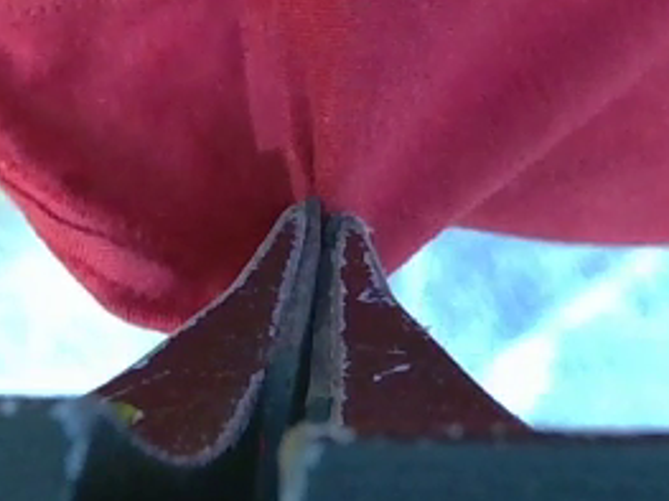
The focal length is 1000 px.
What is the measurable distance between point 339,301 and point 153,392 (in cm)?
3.0

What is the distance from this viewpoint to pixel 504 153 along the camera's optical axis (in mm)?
171

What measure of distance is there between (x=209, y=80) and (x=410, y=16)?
0.120 feet

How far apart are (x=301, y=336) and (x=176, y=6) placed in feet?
0.271

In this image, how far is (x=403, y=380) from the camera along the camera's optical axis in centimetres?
8.7

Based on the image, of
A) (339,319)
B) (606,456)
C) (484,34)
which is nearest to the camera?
(606,456)

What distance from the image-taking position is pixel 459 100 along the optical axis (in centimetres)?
16.6

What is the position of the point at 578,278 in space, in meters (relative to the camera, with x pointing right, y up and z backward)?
(0.051, -0.006, -0.209)

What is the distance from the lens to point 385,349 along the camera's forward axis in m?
0.094

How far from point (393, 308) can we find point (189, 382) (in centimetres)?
2.7

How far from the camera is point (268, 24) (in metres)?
0.160

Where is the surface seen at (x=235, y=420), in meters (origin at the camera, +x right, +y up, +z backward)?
(-0.007, -0.012, -0.076)

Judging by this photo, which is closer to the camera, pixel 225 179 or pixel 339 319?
pixel 339 319

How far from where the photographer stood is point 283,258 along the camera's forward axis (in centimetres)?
12.3

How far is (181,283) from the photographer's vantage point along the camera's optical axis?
0.180 m

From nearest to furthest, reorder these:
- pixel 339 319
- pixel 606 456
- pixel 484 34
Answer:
pixel 606 456
pixel 339 319
pixel 484 34

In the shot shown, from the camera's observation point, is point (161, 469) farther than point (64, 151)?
No

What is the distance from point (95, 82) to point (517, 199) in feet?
0.259

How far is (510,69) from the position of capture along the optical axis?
0.165m

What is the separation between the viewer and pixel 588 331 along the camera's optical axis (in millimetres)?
217

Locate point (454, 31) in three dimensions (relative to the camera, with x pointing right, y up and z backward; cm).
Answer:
(2.0, 3.6, -16.0)

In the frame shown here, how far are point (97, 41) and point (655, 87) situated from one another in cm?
9.6

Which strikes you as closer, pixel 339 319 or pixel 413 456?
pixel 413 456
